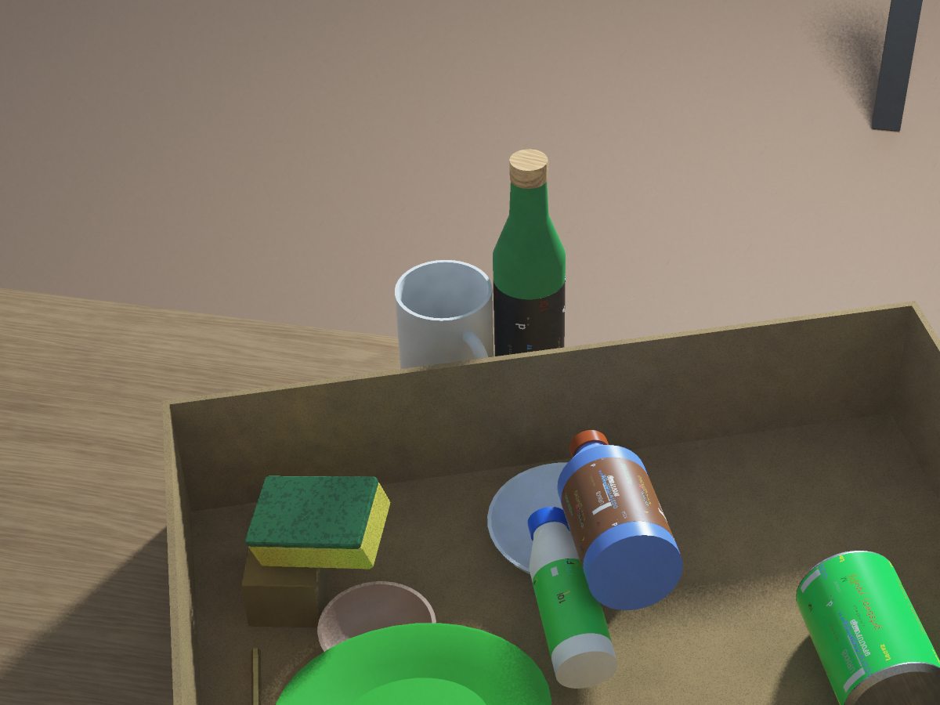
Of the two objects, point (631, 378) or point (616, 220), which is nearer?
point (631, 378)

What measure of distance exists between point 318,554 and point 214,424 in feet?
0.502

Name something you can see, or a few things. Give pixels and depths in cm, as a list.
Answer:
- bottle (568, 605): 112.4 cm

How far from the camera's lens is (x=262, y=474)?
4.199 feet

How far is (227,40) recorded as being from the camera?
3534mm

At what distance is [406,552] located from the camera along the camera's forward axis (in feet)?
4.111

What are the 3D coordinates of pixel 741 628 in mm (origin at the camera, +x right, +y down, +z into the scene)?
(201, 204, 1187)

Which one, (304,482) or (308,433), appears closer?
(304,482)

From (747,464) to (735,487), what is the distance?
29 mm

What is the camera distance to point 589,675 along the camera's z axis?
43.94 inches

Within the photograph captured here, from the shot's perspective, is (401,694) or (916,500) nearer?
(401,694)

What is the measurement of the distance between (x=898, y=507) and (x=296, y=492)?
47.9cm

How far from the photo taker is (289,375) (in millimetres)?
1421

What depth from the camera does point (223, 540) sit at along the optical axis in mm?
1268

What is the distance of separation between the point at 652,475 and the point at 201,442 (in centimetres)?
36.4

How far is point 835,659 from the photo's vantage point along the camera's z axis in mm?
1100

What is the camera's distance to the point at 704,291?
2.818 meters

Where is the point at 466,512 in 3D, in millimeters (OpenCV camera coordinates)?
(-3, 128, 1284)
